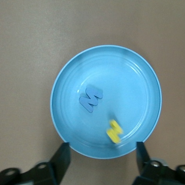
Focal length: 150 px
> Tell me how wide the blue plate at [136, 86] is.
8 in
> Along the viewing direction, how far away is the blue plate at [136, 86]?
12 in
